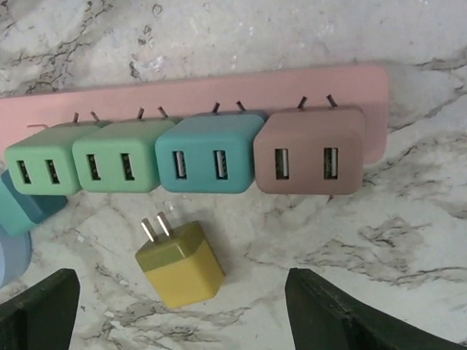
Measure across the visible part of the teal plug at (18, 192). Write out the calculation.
True size ≈ 4.0 cm
Edge pixels: (4, 173), (41, 221)
Size in the image = √((41 − 4)² + (221 − 173)²) = 61 px
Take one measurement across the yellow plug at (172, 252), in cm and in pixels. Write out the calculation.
True size ≈ 6.2 cm
Edge pixels: (156, 218), (196, 301)
Size in the image = √((196 − 156)² + (301 − 218)²) = 92 px
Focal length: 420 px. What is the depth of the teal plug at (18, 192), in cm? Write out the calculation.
Distance = focal length × true size ÷ size in the image = 420 × 4.0 ÷ 61 = 27.5 cm
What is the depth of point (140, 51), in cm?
23.5
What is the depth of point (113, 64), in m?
0.24
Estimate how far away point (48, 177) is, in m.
0.20
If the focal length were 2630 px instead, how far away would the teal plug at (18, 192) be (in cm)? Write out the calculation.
Distance = focal length × true size ÷ size in the image = 2630 × 4.0 ÷ 61 = 172.5 cm
